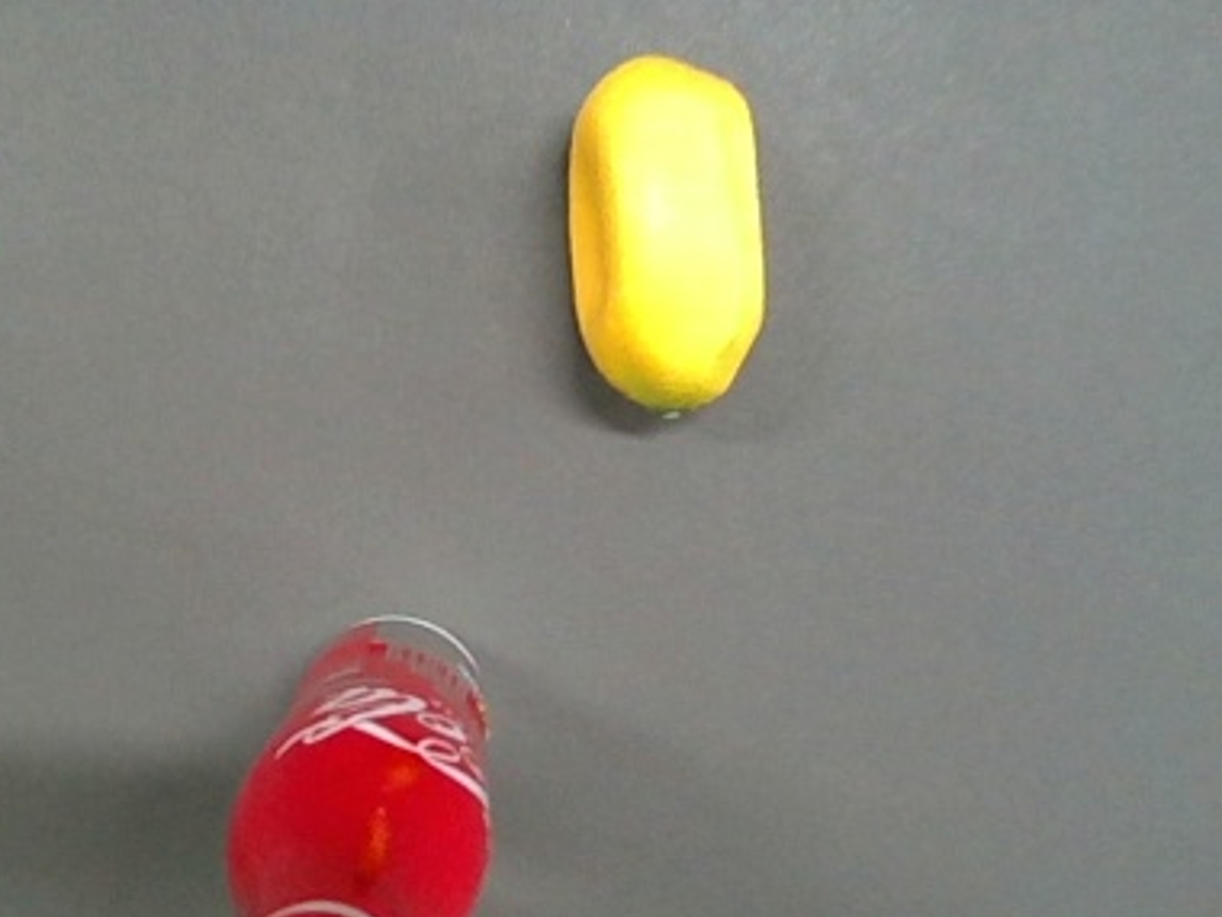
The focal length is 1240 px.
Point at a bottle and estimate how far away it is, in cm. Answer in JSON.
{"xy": [358, 854], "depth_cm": 20.9}
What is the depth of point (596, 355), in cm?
31.2
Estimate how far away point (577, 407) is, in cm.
33.8
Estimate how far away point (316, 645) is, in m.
0.351
